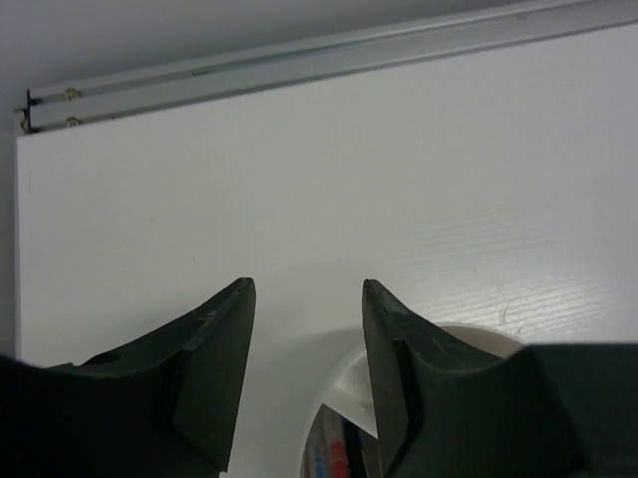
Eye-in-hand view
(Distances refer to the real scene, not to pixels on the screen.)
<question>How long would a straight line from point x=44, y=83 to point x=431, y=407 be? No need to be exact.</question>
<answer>about 421 mm</answer>
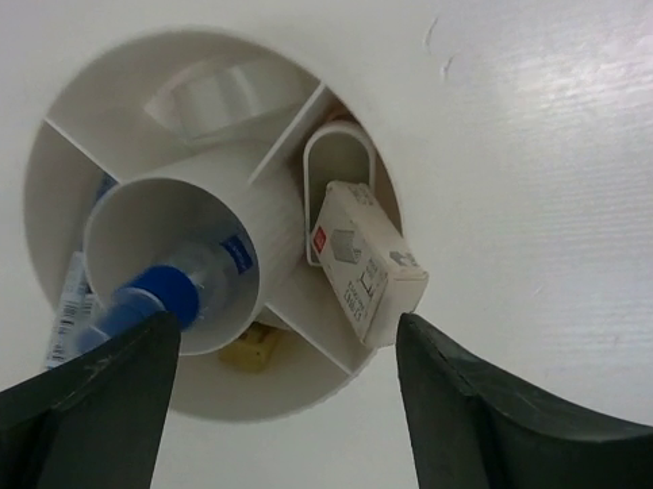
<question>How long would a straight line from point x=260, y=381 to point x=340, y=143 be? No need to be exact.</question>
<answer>about 103 mm</answer>
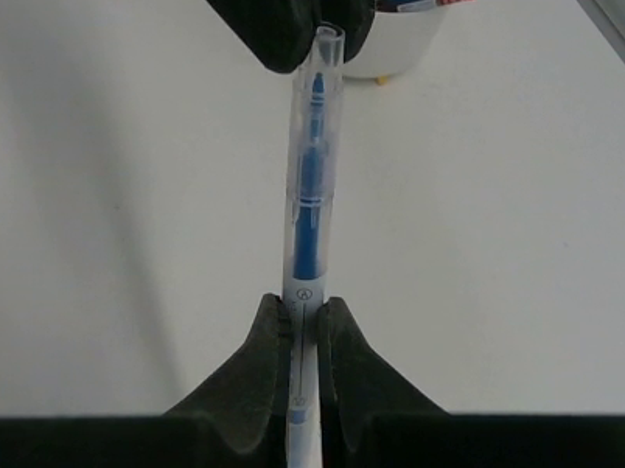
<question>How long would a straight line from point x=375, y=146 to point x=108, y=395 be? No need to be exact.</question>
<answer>about 277 mm</answer>
